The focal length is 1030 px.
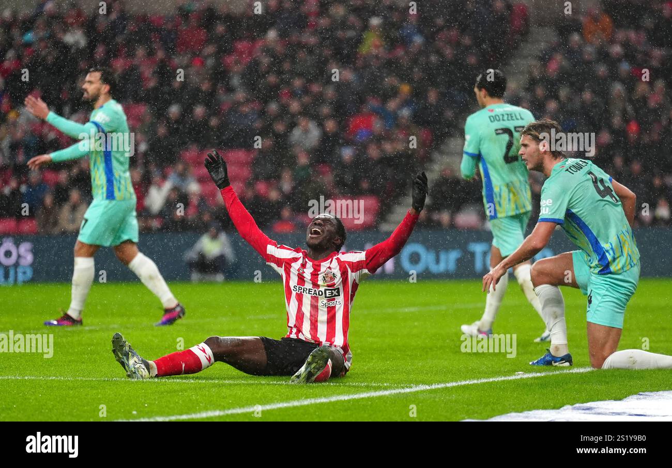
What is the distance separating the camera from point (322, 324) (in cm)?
631

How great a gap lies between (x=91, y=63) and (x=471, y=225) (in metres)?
7.81

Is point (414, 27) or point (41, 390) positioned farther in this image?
point (414, 27)

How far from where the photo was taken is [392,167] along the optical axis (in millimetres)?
18906

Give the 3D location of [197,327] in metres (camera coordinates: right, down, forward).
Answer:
(-1.36, 0.92, 10.12)

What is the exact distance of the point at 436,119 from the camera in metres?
19.7

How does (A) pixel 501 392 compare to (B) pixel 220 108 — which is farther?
(B) pixel 220 108

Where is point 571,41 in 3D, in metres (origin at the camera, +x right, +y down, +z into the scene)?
(4.69, -3.84, 20.53)

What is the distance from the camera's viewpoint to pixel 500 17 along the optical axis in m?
21.2

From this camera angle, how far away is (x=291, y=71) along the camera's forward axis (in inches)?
788

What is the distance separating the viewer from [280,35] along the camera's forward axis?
67.5ft

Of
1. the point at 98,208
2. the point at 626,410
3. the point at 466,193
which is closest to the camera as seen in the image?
the point at 626,410

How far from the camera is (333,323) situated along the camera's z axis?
20.7 feet

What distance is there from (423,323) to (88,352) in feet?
13.1

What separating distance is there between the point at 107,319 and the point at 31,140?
8.55 meters

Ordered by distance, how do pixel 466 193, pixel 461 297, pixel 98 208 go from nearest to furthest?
pixel 98 208, pixel 461 297, pixel 466 193

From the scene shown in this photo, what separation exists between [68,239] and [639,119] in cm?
1065

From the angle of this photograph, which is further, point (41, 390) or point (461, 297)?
point (461, 297)

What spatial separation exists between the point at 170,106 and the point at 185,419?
600 inches

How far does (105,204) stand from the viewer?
10281 mm

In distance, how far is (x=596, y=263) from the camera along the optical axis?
681 centimetres

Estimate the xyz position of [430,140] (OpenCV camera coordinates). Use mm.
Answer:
(1790, -1771, 19594)

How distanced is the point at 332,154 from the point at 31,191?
5432 mm
